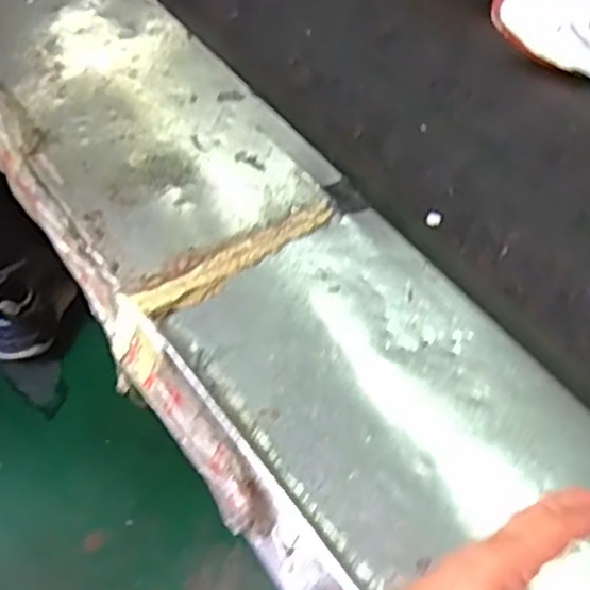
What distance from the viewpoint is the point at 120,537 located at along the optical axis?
1.199 metres

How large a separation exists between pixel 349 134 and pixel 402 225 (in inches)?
5.78

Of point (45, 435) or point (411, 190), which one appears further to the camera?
point (45, 435)

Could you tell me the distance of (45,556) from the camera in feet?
3.871

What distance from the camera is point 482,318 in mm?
600

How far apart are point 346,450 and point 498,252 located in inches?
10.69

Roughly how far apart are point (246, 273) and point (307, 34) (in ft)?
1.389

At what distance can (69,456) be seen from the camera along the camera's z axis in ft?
4.470

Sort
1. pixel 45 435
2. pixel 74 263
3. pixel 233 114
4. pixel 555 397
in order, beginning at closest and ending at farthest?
pixel 555 397, pixel 74 263, pixel 233 114, pixel 45 435

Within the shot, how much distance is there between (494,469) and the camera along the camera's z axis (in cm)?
50.4

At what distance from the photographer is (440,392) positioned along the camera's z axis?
1.824 feet

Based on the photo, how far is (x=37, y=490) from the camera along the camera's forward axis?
124.0cm

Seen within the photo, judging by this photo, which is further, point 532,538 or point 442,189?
point 442,189

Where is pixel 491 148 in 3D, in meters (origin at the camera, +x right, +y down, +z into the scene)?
(0.210, -0.155, 0.797)

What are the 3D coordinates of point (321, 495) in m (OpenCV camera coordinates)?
(0.019, 0.140, 0.514)

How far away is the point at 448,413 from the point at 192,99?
1.449 ft

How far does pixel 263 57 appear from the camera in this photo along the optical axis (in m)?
0.911

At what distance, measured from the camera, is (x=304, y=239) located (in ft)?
2.201

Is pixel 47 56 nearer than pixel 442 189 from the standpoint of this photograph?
No

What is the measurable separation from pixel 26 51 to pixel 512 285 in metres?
0.583

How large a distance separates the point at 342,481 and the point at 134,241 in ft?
0.965

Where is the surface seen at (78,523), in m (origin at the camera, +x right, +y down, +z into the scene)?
(-0.340, 0.364, 1.205)

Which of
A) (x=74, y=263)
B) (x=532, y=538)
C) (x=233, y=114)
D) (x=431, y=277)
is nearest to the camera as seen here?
(x=532, y=538)
